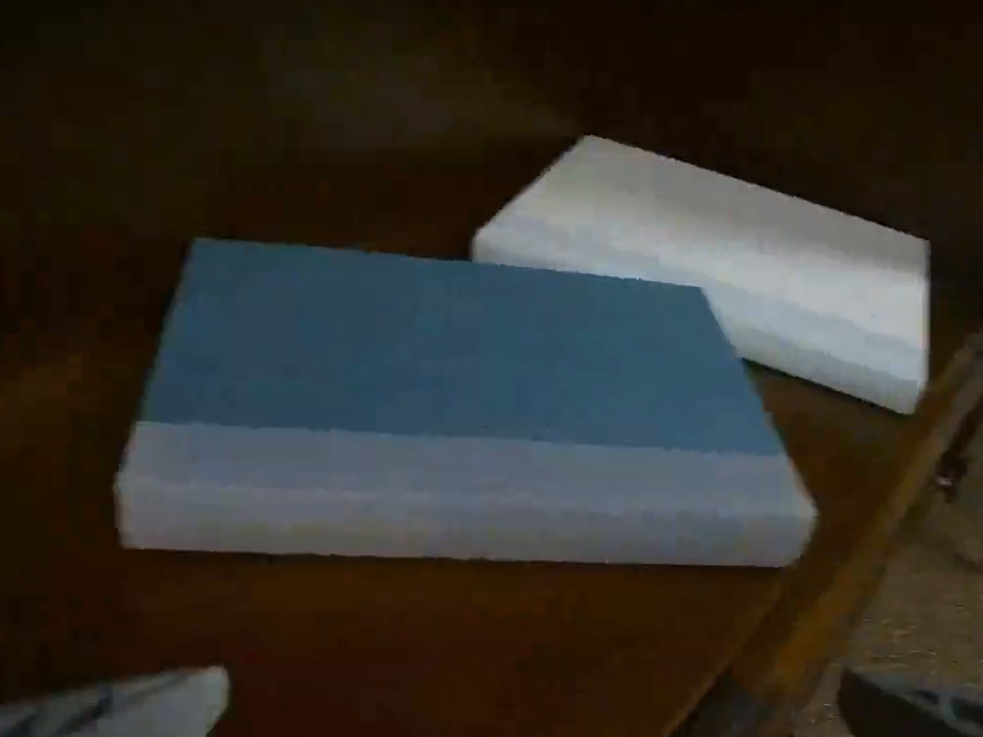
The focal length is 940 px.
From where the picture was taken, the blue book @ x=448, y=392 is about 35.7 cm away.
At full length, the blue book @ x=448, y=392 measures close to 24.0 cm.
